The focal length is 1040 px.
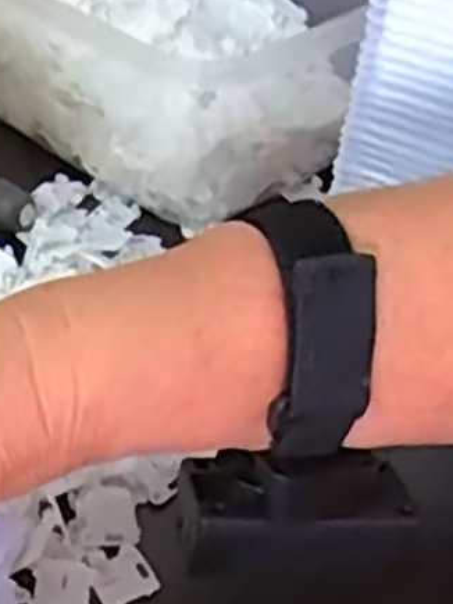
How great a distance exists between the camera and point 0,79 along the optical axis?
539mm

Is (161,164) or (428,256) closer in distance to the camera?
(428,256)

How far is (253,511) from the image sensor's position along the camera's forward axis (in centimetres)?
29.6

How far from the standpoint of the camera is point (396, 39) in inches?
16.56

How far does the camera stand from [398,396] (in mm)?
282

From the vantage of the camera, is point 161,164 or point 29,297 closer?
point 29,297

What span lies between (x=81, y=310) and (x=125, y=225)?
9.08 inches

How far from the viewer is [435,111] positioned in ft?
1.407

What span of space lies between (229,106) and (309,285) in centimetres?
22.5

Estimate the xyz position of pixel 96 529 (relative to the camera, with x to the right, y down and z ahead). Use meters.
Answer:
(-0.045, 0.078, 0.350)

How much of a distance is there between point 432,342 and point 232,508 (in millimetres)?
74

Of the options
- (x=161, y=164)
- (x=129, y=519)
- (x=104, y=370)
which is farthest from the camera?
(x=161, y=164)

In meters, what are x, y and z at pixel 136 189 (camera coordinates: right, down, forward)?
(-0.043, -0.053, 0.498)

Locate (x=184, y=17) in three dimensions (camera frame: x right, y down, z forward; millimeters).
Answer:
(-21, -136, 511)

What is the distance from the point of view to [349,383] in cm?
27.6

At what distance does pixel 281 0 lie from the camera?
1.832ft

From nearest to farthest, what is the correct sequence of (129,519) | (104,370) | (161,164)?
(104,370)
(129,519)
(161,164)

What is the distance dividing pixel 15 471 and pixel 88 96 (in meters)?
0.279

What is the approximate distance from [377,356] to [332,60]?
12.09 inches

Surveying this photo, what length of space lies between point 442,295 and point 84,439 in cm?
10.1

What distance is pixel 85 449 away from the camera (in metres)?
0.261

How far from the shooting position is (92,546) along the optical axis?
1.129 ft
